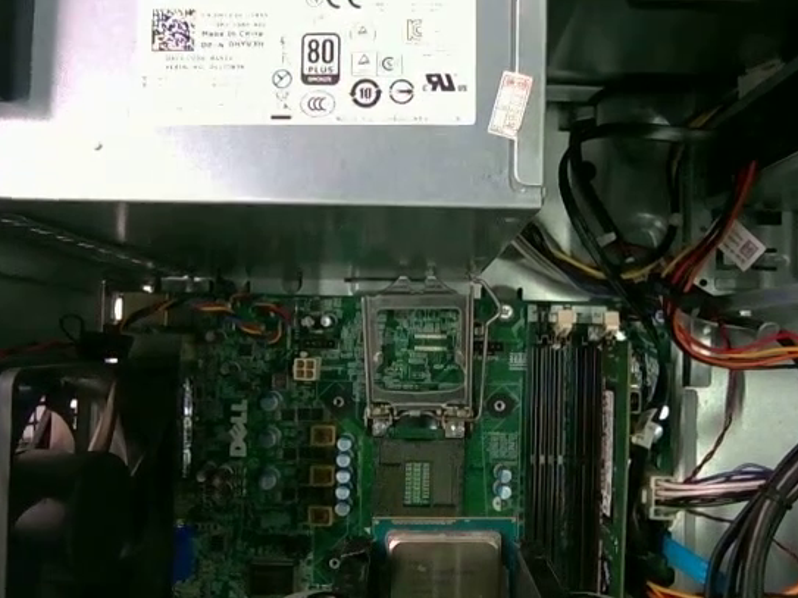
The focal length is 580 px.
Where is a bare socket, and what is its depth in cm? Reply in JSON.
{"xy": [416, 481], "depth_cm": 26.9}
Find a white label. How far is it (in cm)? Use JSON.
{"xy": [307, 44], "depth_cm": 13.2}
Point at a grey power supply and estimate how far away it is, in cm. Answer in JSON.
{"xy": [60, 118], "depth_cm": 13.2}
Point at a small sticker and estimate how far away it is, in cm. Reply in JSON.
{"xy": [512, 103], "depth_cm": 13.2}
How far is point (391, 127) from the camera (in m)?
0.13
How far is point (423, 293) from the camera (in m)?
0.24
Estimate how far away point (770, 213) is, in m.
0.28
